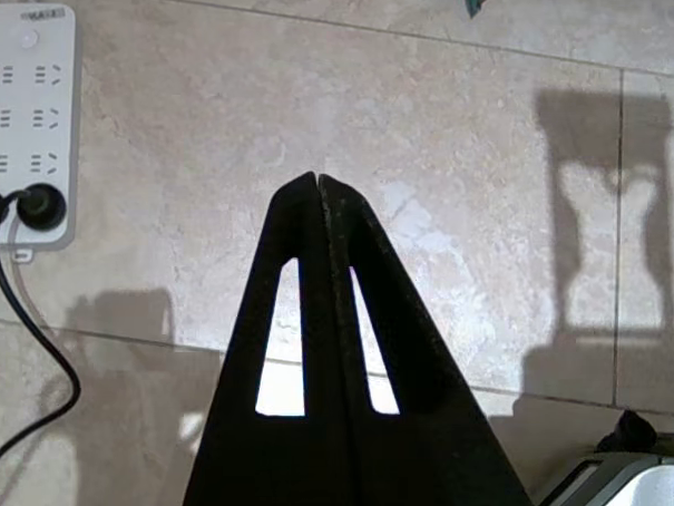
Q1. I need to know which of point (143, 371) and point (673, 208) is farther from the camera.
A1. point (673, 208)

